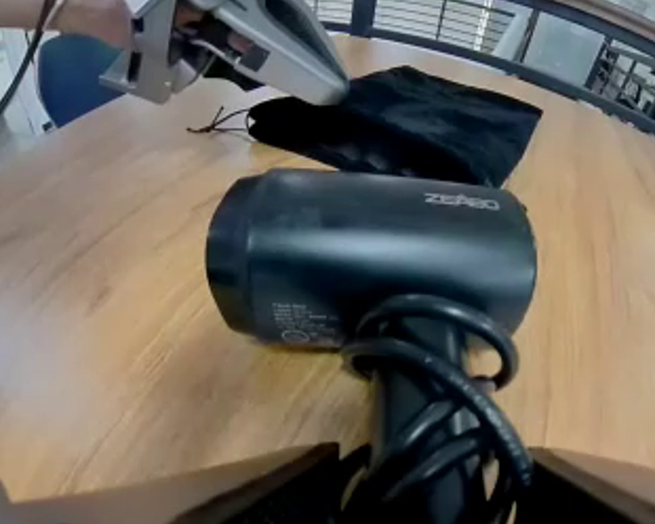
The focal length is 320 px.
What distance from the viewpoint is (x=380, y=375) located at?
3.70 inches

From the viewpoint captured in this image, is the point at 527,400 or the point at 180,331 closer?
the point at 527,400

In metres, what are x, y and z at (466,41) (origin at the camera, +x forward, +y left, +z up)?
(4.548, -2.095, 3.892)

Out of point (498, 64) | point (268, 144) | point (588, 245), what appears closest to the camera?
point (588, 245)

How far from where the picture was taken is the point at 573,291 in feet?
0.532

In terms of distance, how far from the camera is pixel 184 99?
40.5 cm

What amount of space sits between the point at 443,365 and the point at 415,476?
31 mm

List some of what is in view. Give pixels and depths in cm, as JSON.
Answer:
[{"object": "barrel", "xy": [371, 253], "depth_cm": 10.0}]

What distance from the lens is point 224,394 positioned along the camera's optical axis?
138 millimetres

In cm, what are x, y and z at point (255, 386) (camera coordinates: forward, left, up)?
(14.0, 3.4, -5.4)

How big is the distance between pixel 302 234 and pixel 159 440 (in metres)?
0.107

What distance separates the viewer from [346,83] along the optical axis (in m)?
0.226

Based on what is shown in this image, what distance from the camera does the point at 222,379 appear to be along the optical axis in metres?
0.143

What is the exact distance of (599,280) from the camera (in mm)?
166

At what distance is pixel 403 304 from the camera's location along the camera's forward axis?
0.094 metres

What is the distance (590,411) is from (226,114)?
42.2 centimetres

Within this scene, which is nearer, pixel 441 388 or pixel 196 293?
pixel 441 388

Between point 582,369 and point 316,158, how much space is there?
0.251 m
